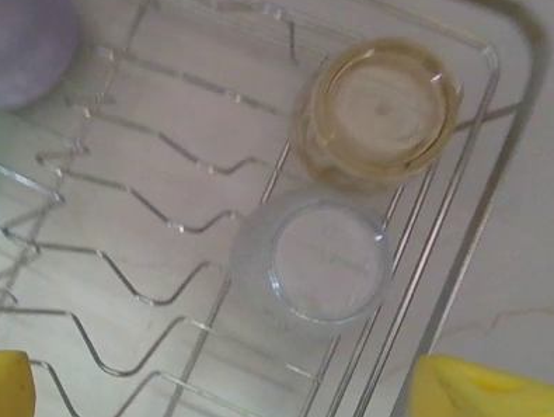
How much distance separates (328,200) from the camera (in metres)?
0.215

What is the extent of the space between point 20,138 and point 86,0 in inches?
3.78

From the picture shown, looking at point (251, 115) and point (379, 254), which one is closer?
point (379, 254)

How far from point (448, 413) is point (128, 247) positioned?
25.6cm

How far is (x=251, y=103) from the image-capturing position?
32.4cm

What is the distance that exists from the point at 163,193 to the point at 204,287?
5.9 centimetres

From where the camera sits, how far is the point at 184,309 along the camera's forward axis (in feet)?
1.025

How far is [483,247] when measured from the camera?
0.318 m

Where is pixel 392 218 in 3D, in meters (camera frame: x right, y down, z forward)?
(0.064, 0.005, 0.319)

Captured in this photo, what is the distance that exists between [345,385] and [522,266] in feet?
0.381

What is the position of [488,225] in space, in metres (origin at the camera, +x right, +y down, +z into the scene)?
(0.116, 0.009, 0.319)

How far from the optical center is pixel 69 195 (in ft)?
1.043

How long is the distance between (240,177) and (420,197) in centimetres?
10.1

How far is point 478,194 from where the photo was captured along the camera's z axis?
1.054 feet

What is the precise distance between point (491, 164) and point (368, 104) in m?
0.133

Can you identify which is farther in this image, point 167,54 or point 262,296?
point 167,54

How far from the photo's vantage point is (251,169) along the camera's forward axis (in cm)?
32.1

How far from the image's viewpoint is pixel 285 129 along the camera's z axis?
32.3cm

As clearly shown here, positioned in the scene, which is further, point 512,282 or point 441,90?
point 512,282

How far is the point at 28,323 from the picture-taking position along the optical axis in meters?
0.311

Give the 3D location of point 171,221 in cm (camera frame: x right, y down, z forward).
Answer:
(-6.2, 0.7, 31.7)
